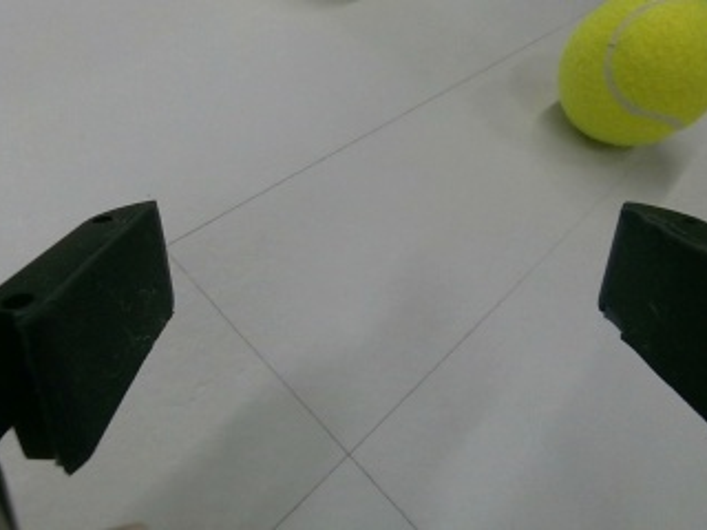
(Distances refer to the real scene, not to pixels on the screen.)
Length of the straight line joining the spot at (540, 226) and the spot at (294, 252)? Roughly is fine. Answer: approx 10 cm
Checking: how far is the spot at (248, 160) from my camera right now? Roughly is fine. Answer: Its depth is about 19 cm.
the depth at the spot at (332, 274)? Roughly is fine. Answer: 17 cm or so.
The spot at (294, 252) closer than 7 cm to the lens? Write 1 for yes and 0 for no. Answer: 0
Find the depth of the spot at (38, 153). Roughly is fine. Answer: I'd estimate 18 cm.
